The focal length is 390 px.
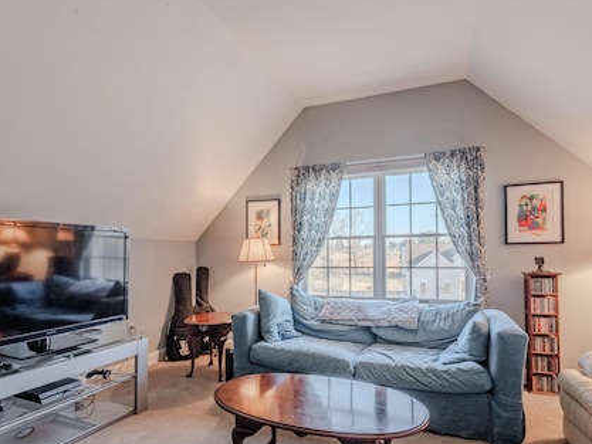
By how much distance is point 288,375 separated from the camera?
8.10 ft

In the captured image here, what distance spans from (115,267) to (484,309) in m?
3.15

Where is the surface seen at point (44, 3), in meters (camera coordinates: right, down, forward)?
(-1.24, -1.07, 1.95)

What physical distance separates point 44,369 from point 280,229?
9.10ft

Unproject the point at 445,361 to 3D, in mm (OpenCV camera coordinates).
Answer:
(1032, 976, 2669)

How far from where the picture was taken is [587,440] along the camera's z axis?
6.90ft

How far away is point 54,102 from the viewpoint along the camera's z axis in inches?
91.7

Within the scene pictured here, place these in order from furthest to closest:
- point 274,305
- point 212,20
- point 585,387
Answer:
point 274,305 > point 212,20 > point 585,387

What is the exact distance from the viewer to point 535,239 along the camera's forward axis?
11.9 ft

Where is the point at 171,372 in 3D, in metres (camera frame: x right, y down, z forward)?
(-1.27, 1.53, 3.78)

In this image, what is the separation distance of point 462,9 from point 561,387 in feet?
8.37

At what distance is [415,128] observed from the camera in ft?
13.3

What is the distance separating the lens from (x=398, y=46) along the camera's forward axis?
3252 mm

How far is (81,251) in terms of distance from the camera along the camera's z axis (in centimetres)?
270

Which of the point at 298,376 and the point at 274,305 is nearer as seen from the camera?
the point at 298,376

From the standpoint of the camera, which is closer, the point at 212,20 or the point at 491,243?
the point at 212,20

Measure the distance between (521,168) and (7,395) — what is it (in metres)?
4.31

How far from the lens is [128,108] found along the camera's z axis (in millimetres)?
2757

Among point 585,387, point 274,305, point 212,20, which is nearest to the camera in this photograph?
point 585,387

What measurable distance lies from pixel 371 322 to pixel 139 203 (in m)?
2.41

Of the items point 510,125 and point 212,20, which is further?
point 510,125

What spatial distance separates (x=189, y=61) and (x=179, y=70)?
0.31ft

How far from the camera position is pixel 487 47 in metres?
3.08
